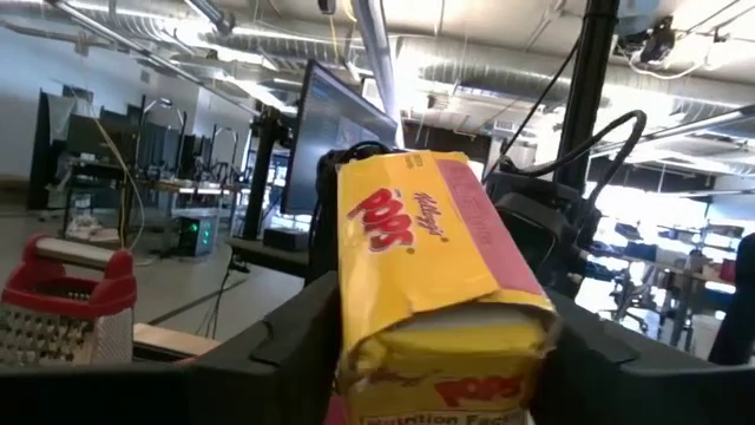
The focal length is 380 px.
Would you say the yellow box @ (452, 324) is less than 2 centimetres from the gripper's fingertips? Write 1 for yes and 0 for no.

0

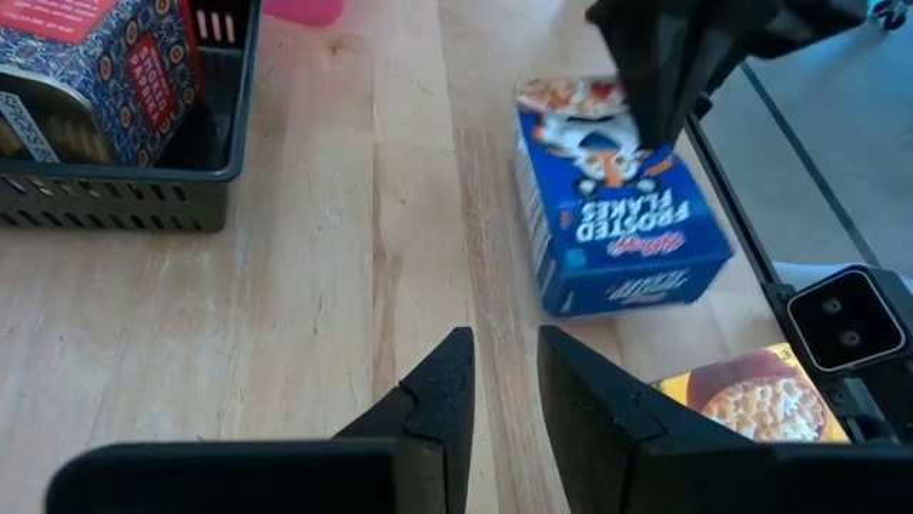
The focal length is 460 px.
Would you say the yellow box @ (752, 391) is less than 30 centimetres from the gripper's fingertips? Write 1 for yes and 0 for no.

1

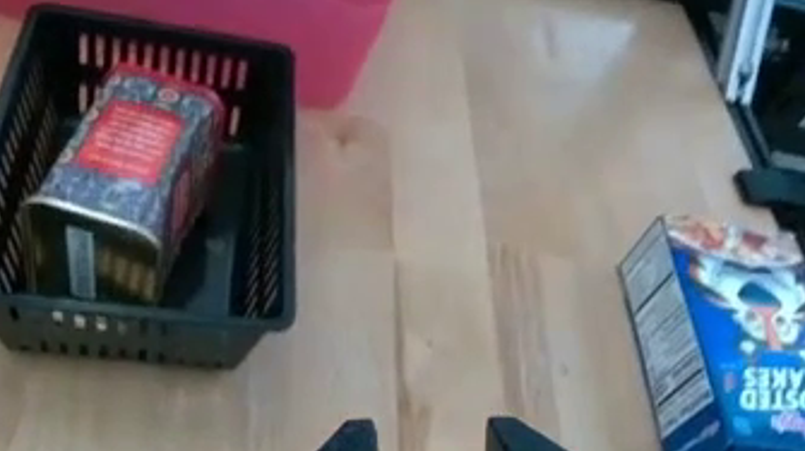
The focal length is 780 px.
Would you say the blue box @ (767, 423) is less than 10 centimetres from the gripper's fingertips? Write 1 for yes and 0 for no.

0

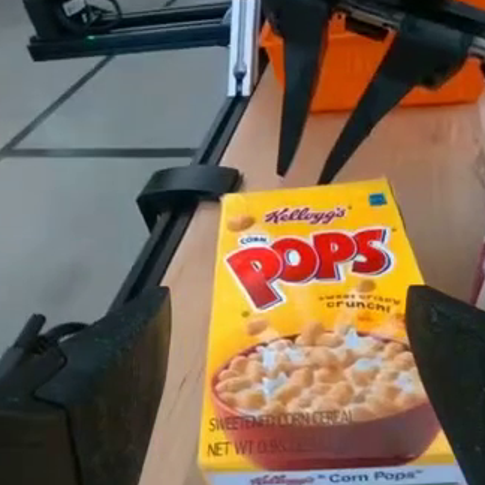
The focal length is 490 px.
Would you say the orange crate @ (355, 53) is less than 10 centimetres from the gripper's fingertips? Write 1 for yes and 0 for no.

0

